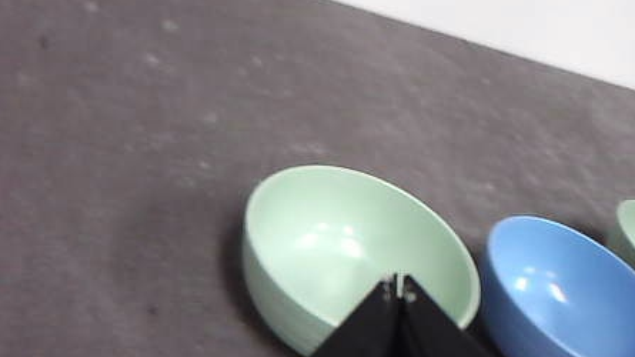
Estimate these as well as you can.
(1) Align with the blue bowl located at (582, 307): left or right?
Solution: I'd say right.
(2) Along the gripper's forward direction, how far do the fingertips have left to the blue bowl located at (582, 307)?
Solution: The blue bowl located at (582, 307) is 28.6 cm ahead.
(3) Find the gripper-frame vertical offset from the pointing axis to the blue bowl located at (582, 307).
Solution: In the gripper's frame, the vertical correction needed to align with the blue bowl located at (582, 307) is 18.7 cm down.
